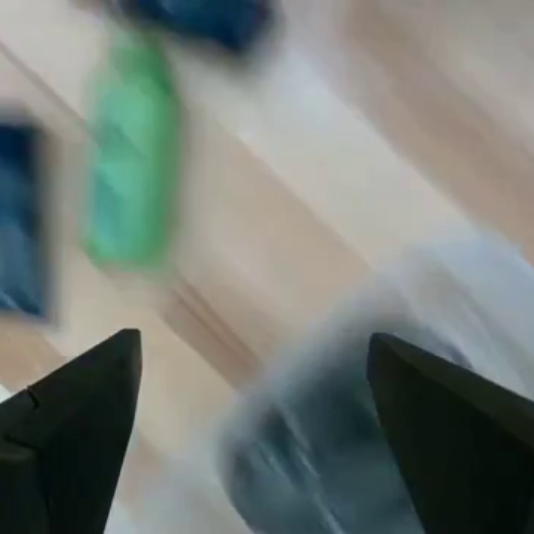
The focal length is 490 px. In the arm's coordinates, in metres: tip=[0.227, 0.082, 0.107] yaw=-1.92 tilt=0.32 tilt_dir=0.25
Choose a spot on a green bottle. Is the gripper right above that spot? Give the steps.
Green bottle: at (135, 156)
Going straight down, the gripper lands at: (282, 287)
Error right in the image ≈ -0.061 m
Error up in the image ≈ 0.059 m
Image right, in the arm's axes = (cos(yaw), sin(yaw)) = (cos(-1.92), sin(-1.92)) = (-0.342, -0.940)
Image up, in the arm's axes = (-sin(yaw), cos(yaw)) = (0.940, -0.342)
Move = error right × image right + error up × image up = -0.061 × (-0.342, -0.940) + 0.059 × (0.940, -0.342) = (0.076, 0.037) m
New position = tip + move = (0.227, 0.082) + (0.076, 0.037) = (0.303, 0.119) m
Length of the move = √(0.076² + 0.037²) = 0.085 m
Lined up (within 0.02 m)? 0.085 ≥ 0.02, so no
